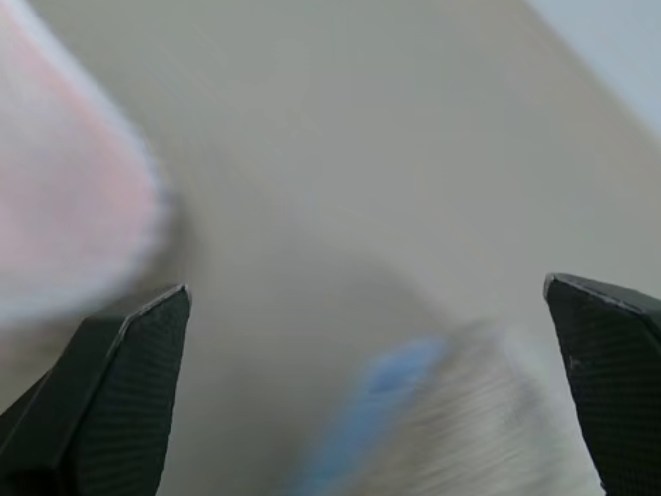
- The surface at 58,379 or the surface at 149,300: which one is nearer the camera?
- Looks like the surface at 58,379.
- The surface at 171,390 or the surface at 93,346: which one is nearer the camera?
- Looks like the surface at 93,346.
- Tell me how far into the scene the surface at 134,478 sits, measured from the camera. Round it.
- Roughly 7 cm.
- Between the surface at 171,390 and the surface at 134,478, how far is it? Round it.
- roughly 2 cm
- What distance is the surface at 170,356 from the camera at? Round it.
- Somewhere near 9 cm.
